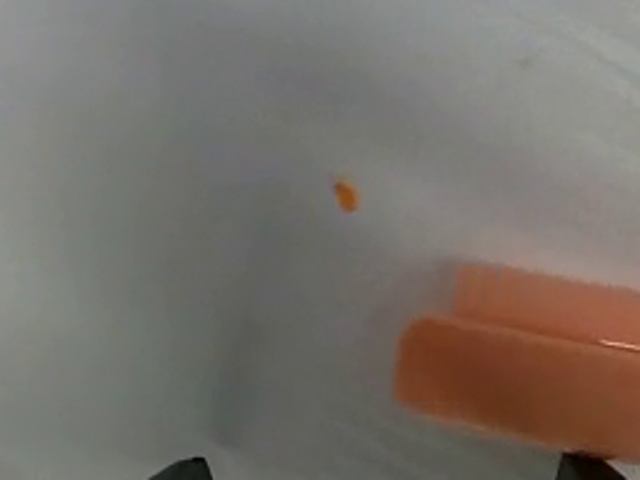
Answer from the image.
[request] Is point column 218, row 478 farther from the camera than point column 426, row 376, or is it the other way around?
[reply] Farther: point column 218, row 478
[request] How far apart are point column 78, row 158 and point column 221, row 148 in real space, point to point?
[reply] My estimate is 0.8 inches.
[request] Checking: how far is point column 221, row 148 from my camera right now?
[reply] Estimated at 5.6 inches.
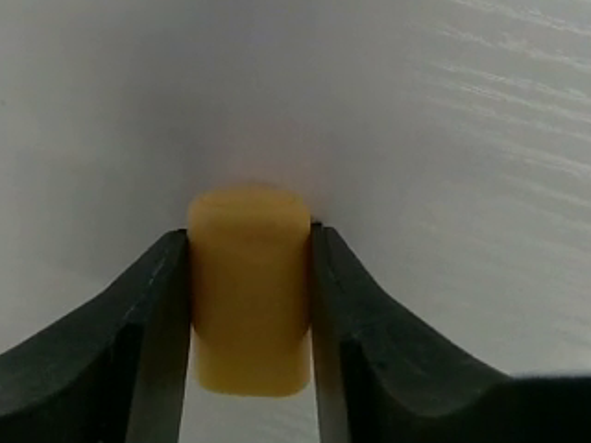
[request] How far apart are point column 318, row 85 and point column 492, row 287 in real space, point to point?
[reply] My estimate is 2.1 inches.
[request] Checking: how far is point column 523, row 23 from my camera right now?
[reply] Estimated at 5.2 inches.
